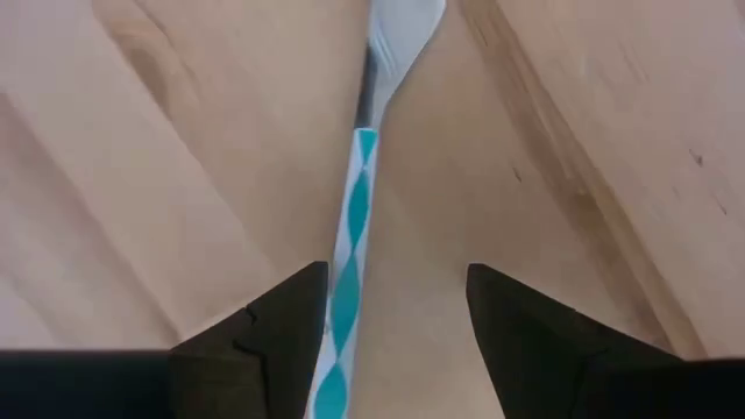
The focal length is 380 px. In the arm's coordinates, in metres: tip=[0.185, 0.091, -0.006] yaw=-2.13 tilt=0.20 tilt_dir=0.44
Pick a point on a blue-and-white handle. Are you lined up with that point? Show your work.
Blue-and-white handle: at (347, 256)
Where the gripper would land: (408, 262)
Error right in the picture ≈ -0.017 m
Error up in the picture ≈ 0.003 m
Picture right, in the arm's axes = (cos(yaw), sin(yaw)) = (cos(-2.13), sin(-2.13)) = (-0.531, -0.848)
Picture up, in the arm's axes = (-sin(yaw), cos(yaw)) = (0.848, -0.531)
Move = error right * picture right + error up * picture up = -0.017 * (-0.531, -0.848) + 0.003 * (0.848, -0.531) = (0.012, 0.013) m
New position = tip + move = (0.185, 0.091) + (0.012, 0.013) = (0.197, 0.104) m
Distance to move = sqrt(0.012^2 + 0.013^2) = 0.018 m
Lined up (within 0.02 m)? 0.018 < 0.02, so yes
